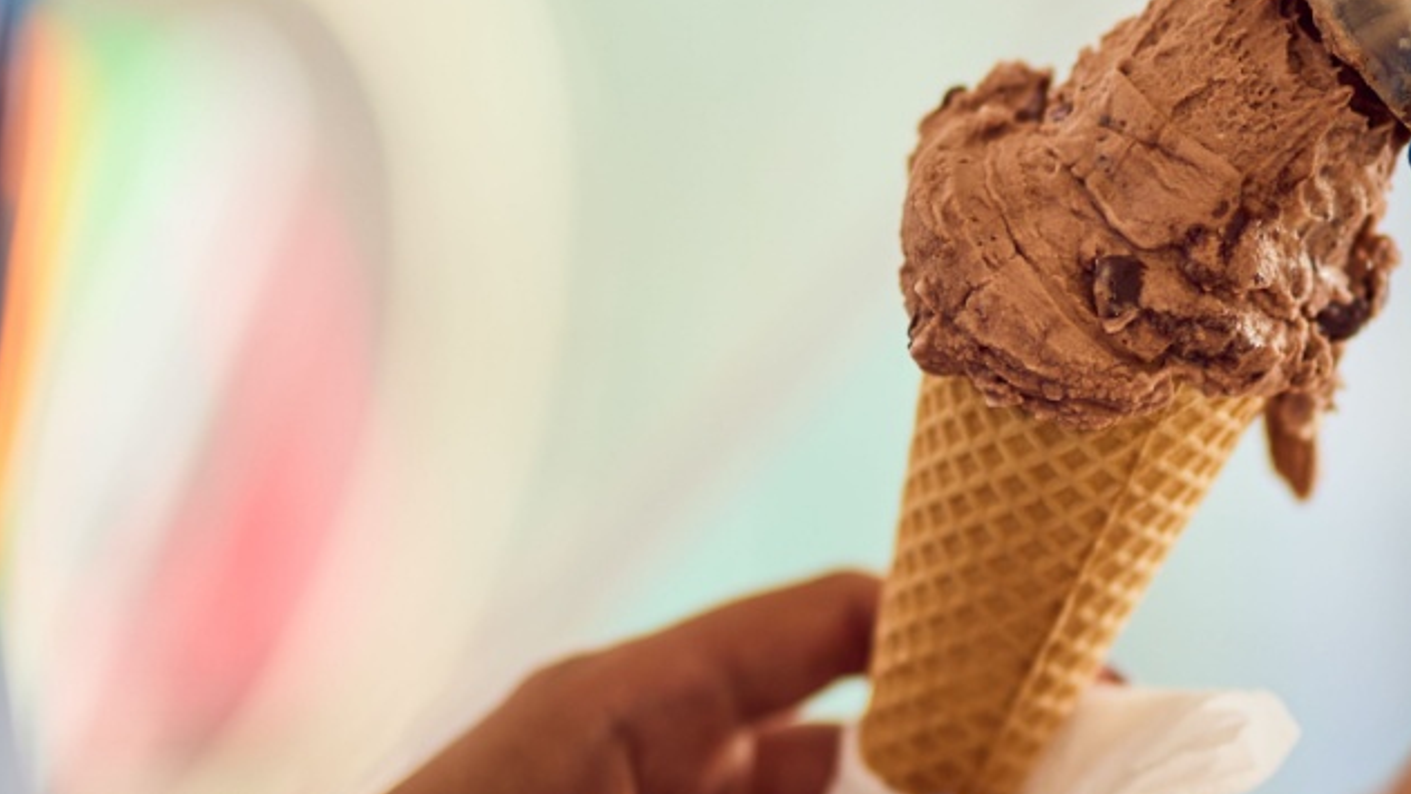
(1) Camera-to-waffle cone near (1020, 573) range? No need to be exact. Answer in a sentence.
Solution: The image puts the waffle cone near (1020, 573) at a depth of 637 mm.
